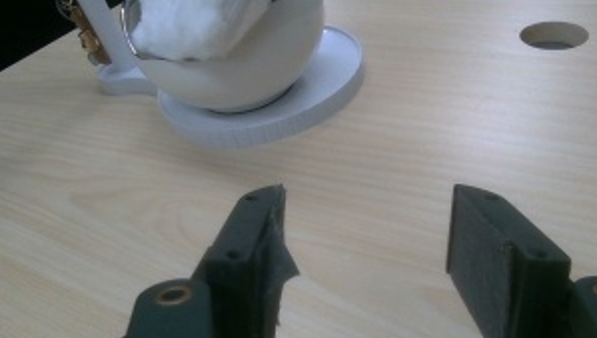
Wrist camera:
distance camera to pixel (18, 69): 20.2 in
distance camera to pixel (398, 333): 7.1 in
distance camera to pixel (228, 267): 2.8 in
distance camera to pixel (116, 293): 9.1 in
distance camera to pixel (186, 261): 9.4 in
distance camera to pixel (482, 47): 13.6 in
